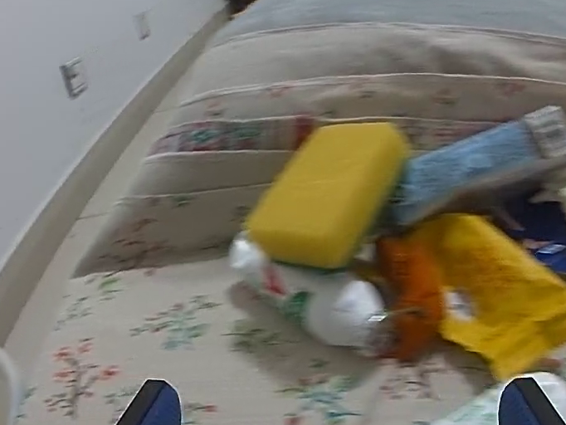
Query: If the picture were mirrored horizontally, on which side of the yellow wrapper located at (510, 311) would the yellow sponge show up, right or left?
Result: Right
Query: Which way should a virtual pan shift the view, right or left, so that the yellow wrapper drifts toward the centre?
Result: Right
